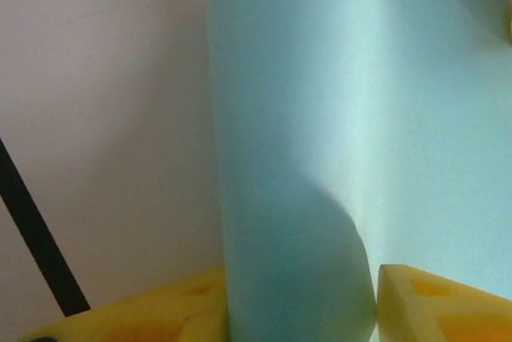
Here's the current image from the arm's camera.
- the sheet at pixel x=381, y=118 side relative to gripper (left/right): right
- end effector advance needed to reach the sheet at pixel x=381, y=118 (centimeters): 3
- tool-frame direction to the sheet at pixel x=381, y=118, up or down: up
